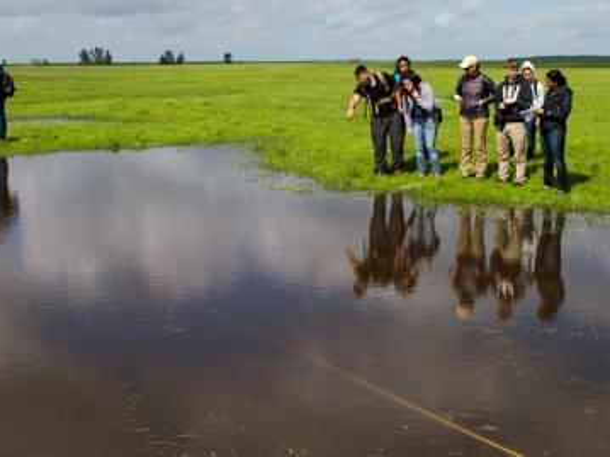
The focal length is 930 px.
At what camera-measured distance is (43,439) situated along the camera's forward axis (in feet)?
18.9

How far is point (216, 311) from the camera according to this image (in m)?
8.40

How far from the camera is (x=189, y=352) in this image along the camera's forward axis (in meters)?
7.26

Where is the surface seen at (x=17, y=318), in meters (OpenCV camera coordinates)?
(-2.49, 0.78, 8.20)

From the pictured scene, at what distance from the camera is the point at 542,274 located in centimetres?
987

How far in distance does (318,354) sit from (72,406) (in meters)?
1.93

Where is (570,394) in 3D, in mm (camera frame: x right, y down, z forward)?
(1826, 1146, 6342)

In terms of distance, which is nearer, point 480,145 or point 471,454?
point 471,454

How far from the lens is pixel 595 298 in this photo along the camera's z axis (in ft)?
29.0

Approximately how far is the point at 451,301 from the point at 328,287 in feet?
4.12

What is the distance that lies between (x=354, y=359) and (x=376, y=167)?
10.3 metres

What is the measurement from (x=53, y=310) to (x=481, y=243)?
5.39 metres

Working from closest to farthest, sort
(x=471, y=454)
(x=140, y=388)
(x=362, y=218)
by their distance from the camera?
1. (x=471, y=454)
2. (x=140, y=388)
3. (x=362, y=218)

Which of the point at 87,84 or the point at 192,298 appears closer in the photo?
the point at 192,298

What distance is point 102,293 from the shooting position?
356 inches

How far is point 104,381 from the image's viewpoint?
6668mm

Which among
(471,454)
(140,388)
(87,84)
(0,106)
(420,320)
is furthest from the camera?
(87,84)

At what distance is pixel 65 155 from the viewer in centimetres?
2124

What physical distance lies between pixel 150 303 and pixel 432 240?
4.34 metres

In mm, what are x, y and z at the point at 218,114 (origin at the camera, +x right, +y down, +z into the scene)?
(-3054, -4033, 33108)

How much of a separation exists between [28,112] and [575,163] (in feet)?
76.7

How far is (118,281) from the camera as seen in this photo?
951cm

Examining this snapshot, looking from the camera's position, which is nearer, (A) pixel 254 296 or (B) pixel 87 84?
(A) pixel 254 296
